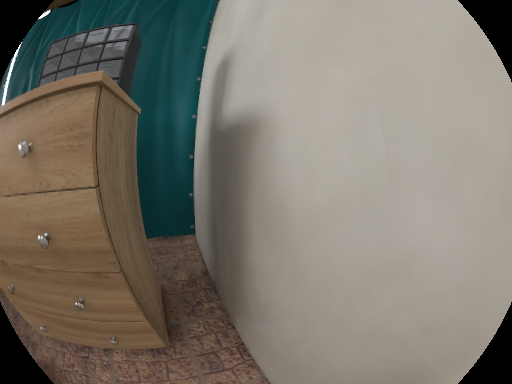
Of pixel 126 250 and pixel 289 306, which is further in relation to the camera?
pixel 126 250

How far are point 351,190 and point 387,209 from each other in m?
0.048

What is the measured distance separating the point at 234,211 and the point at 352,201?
364 mm

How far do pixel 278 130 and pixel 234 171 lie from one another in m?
0.219

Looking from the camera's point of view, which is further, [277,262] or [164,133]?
[164,133]

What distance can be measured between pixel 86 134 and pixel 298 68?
0.383 m

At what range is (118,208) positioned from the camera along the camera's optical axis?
1.104 feet

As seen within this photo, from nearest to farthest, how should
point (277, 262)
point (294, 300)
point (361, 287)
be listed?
point (361, 287) → point (294, 300) → point (277, 262)

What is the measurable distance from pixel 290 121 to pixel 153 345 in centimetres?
85.1

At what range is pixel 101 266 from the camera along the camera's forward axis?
0.789 feet

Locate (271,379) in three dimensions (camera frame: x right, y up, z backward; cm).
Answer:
(5.8, -70.2, -34.0)

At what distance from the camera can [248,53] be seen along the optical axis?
13.98 inches

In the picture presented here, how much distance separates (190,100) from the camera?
3.283 feet

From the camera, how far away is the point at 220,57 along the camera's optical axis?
23.19 inches

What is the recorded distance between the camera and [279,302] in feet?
0.983

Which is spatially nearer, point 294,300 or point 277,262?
point 294,300

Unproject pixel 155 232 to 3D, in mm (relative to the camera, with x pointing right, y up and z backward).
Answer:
(-834, -336, -1194)

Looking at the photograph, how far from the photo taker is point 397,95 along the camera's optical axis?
3.99 inches

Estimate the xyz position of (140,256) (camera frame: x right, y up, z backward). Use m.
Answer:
(-0.436, -0.244, -0.497)

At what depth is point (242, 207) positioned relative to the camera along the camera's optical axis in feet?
1.415

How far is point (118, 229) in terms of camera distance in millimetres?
317

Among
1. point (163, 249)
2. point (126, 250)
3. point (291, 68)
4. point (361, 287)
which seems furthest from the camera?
point (163, 249)

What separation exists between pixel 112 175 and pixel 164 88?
39.21 inches
